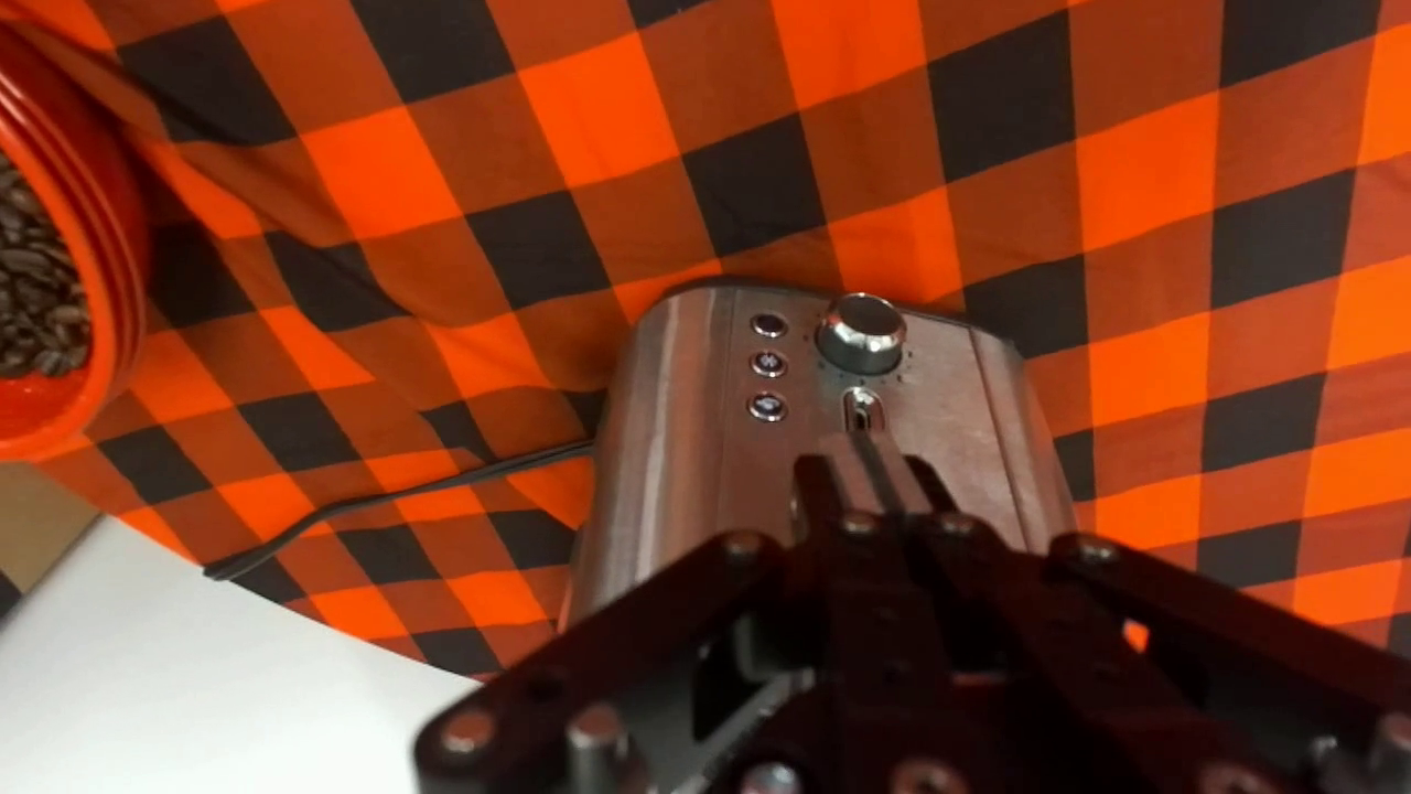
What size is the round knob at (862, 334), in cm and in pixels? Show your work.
Real size ≈ 2.4 cm
Edges: (821, 324), (902, 344)
Size in the image = √((902 − 821)² + (344 − 324)²) = 83 px
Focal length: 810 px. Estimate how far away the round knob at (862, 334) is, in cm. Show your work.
Distance = focal length × real size ÷ size in the image = 810 × 2.4 ÷ 83 = 23.4 cm
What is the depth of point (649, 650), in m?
0.098
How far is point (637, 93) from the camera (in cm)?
25.4
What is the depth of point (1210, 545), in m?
0.347
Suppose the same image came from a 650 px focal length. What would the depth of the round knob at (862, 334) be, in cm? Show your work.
Distance = focal length × real size ÷ size in the image = 650 × 2.4 ÷ 83 = 18.8 cm
